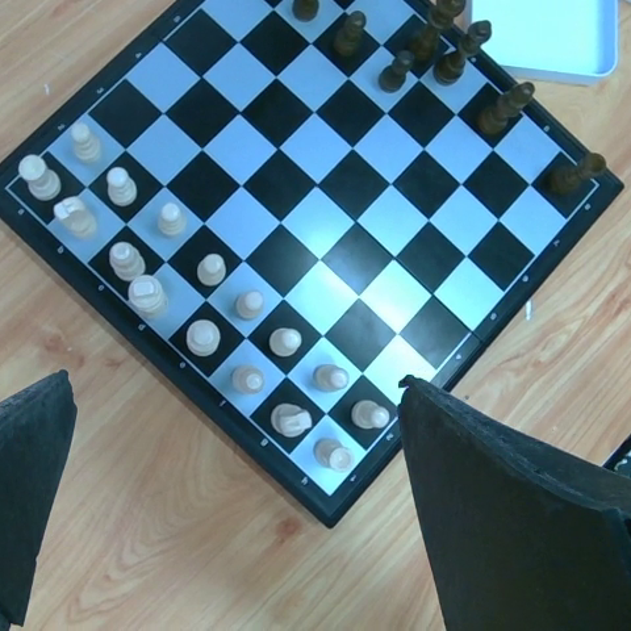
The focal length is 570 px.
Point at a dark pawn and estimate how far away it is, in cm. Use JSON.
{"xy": [392, 78], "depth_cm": 34.2}
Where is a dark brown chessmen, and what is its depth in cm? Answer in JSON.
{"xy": [496, 115], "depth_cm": 33.5}
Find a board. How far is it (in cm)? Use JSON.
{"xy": [376, 213], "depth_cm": 34.0}
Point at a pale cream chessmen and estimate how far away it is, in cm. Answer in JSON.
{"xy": [291, 420], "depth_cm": 28.7}
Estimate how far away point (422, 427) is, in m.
0.130
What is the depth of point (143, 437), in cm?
33.2
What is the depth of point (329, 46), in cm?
34.8
